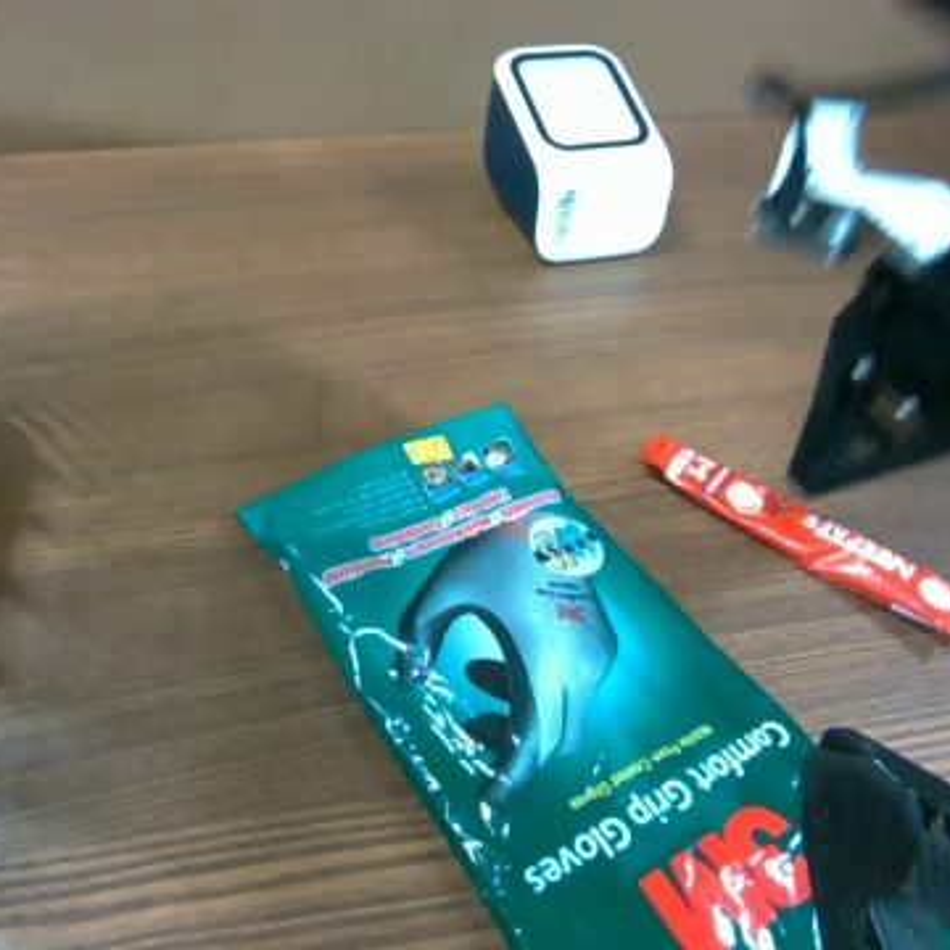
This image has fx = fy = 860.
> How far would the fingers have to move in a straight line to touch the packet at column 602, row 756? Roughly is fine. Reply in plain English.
The gap is 22 cm.
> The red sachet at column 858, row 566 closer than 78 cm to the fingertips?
yes
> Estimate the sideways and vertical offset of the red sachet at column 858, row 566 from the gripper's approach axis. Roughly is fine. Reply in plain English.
Shift 21 cm right and 12 cm down.
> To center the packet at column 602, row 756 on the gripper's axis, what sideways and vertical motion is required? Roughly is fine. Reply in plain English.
The gripper should go 8 cm right and 14 cm down.
